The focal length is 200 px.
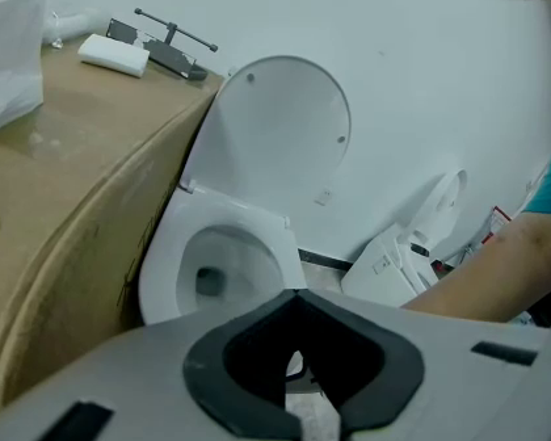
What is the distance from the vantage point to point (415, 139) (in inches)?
29.49

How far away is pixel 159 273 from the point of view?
1.077ft

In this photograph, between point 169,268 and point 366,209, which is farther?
point 366,209

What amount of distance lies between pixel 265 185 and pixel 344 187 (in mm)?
499

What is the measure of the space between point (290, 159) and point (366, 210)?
69.8cm

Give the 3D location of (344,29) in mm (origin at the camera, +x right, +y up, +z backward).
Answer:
(215, 617, -445)

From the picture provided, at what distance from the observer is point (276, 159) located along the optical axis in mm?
498

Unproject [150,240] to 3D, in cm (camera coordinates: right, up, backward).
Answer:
(-24.6, -4.5, -36.3)

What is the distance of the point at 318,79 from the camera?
1.256ft

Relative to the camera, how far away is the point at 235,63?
504 millimetres

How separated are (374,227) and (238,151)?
98.5 cm

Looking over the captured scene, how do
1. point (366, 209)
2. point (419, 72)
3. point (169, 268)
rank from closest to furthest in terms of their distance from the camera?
point (169, 268), point (419, 72), point (366, 209)

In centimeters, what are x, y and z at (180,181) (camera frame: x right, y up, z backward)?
(-24.5, 9.4, -48.0)

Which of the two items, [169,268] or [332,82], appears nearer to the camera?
[169,268]

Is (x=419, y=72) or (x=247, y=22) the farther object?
(x=419, y=72)

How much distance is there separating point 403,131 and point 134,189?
0.966m

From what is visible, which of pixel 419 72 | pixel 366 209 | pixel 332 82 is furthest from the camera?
pixel 366 209

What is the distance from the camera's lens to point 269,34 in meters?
0.452

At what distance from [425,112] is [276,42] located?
2.319 ft

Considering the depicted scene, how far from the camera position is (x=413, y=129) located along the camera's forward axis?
0.711 meters

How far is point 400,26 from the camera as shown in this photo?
42.4cm

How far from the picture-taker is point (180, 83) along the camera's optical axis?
0.318m

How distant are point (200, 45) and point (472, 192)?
1881mm
